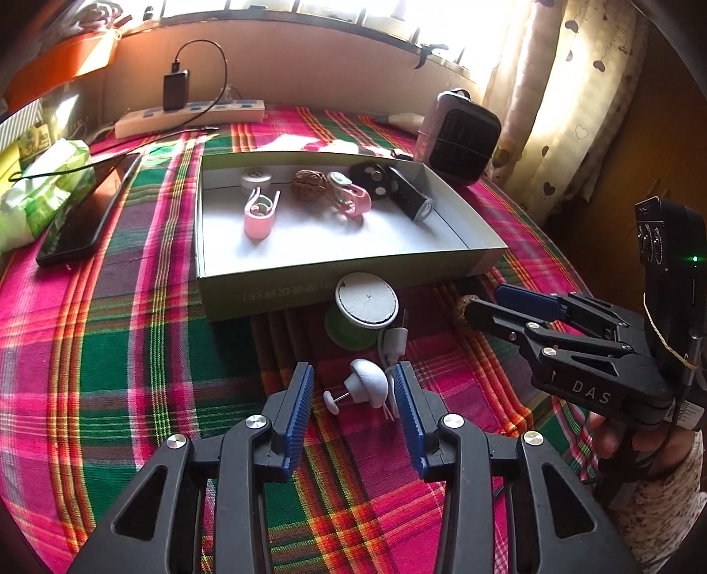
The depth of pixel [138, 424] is 3.6 in.
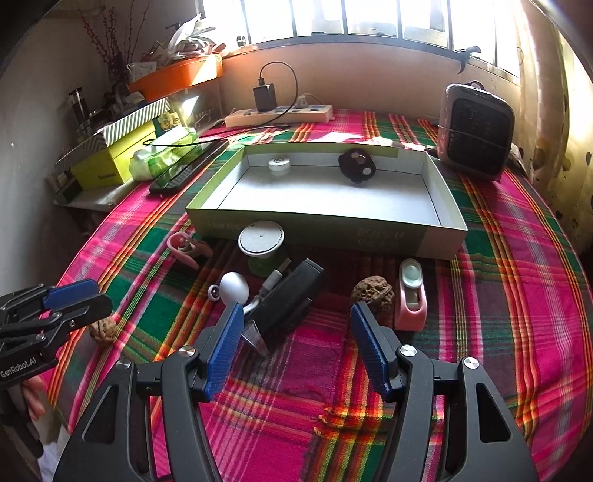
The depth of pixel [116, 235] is 9.8 in.
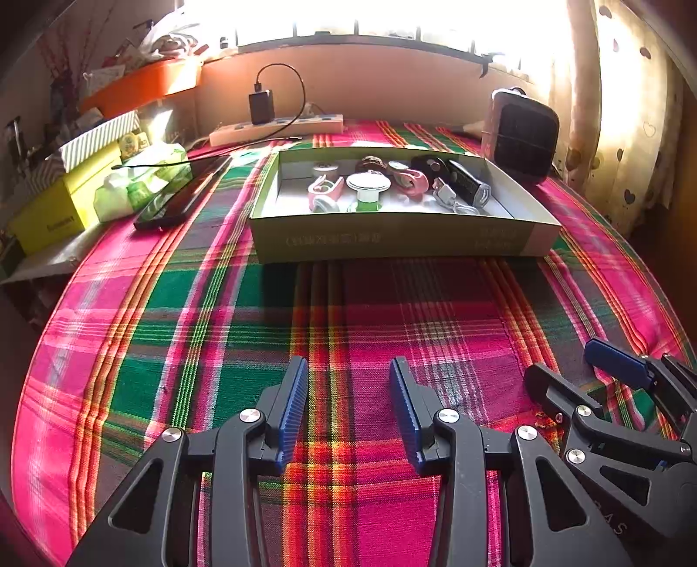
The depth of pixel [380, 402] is 4.6 in.
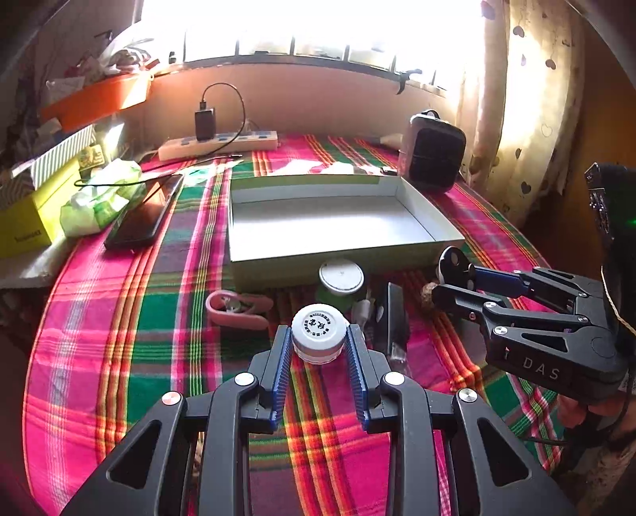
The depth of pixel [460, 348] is 7.1 in.
